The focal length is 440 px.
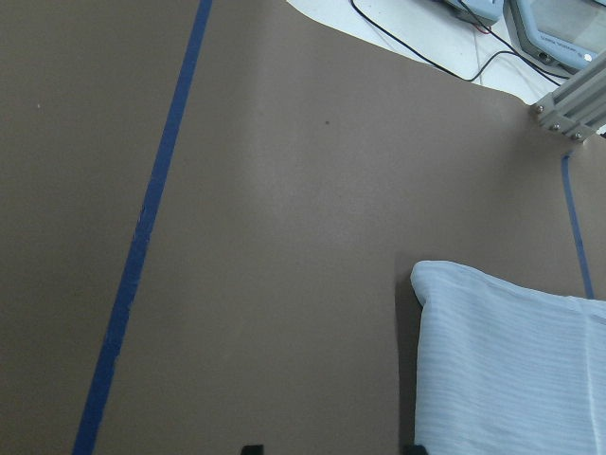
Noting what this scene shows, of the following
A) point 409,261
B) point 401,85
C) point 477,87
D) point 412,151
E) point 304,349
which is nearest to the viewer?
point 304,349

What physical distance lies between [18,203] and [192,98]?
5.57 inches

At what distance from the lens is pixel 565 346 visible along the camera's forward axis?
1.223 ft

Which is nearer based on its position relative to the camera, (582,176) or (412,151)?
(412,151)

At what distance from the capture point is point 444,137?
1.396 feet

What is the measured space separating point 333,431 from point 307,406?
0.023 m

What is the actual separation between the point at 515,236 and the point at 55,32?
414 mm

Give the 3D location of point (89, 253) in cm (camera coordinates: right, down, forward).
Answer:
(-12.8, 1.4, 26.4)

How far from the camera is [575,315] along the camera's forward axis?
0.393m

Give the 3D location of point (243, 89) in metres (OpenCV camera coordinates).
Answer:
(-0.048, -0.114, 0.358)

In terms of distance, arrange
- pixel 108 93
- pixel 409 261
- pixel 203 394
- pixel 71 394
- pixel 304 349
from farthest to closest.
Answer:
1. pixel 409 261
2. pixel 108 93
3. pixel 304 349
4. pixel 203 394
5. pixel 71 394

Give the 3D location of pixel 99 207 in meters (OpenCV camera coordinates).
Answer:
(-0.128, -0.014, 0.278)

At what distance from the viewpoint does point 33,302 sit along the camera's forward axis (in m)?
0.243

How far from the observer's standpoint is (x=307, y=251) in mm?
321

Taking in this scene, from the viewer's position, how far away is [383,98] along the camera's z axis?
416 millimetres

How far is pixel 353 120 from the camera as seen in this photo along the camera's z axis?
15.36 inches

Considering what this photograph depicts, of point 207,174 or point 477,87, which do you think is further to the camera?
point 477,87

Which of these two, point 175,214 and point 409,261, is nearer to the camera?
point 175,214

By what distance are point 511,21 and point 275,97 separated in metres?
0.615

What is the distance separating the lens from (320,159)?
1.176ft

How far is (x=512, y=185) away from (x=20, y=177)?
415mm

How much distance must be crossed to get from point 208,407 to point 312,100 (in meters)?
0.257

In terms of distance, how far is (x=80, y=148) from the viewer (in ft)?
0.945
